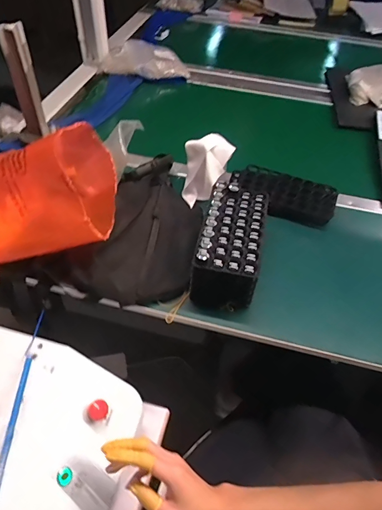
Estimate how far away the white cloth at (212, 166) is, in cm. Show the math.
Edge pixels: (222, 136), (189, 206)
Physical size ≈ 15.0 cm
Apparent size = √((222 − 189)² + (206 − 136)²) = 77 px
Focal length ≈ 370 px
Distance = focal length × physical size ÷ apparent size = 370 × 15.0 ÷ 77 = 72.1 cm
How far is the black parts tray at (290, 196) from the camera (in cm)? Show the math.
Edge pixels: (231, 179), (335, 207)
Physical size ≈ 22.4 cm
Apparent size = √((335 − 231)² + (207 − 179)²) = 108 px
Distance = focal length × physical size ÷ apparent size = 370 × 22.4 ÷ 108 = 76.7 cm
